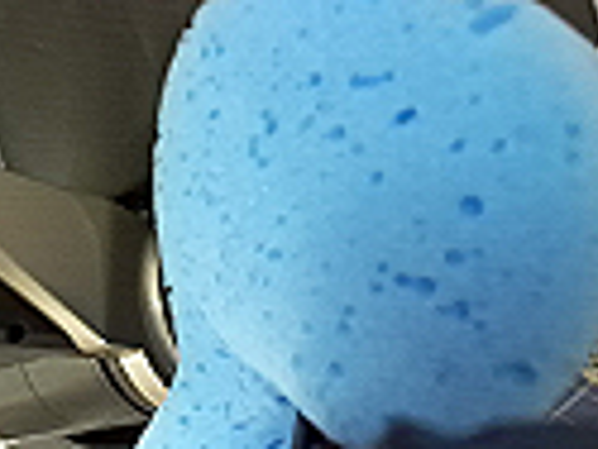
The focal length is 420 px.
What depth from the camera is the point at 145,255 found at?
0.213 metres

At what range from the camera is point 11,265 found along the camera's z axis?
166 millimetres

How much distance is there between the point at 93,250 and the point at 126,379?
0.069 m

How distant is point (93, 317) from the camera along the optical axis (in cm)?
18.5

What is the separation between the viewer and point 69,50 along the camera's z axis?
0.992ft

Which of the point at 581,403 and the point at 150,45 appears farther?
the point at 581,403

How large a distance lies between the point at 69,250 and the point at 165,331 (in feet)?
0.196

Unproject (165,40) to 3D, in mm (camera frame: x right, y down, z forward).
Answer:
(-90, -123, 274)

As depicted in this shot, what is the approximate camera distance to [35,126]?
0.325m

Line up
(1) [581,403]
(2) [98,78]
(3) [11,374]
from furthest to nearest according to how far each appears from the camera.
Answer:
(1) [581,403]
(2) [98,78]
(3) [11,374]

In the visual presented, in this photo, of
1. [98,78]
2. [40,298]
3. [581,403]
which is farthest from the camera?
[581,403]

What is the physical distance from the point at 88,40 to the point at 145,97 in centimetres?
6.2

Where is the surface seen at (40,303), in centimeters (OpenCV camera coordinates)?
(-11.2, 3.4, 17.3)

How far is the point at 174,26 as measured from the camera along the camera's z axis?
0.264 m

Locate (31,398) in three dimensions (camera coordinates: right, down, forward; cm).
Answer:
(-15.4, 10.1, 22.8)

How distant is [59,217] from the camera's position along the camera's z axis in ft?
0.614

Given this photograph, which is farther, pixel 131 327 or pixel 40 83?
pixel 40 83

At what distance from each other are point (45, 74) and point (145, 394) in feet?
0.850

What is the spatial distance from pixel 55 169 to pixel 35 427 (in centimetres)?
19.5

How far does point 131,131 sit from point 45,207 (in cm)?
13.6

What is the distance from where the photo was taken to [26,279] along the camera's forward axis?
169mm

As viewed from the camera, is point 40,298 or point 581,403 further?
point 581,403

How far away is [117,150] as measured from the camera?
31.2 cm
